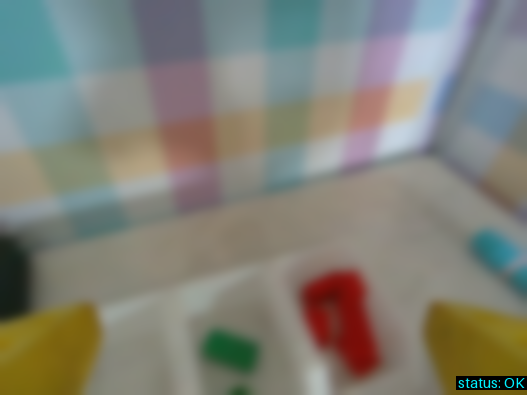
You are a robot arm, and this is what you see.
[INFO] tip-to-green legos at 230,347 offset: 0.03 m left, 0.26 m down and 0.20 m forward
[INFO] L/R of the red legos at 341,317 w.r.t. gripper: Right
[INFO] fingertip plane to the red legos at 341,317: 0.22 m
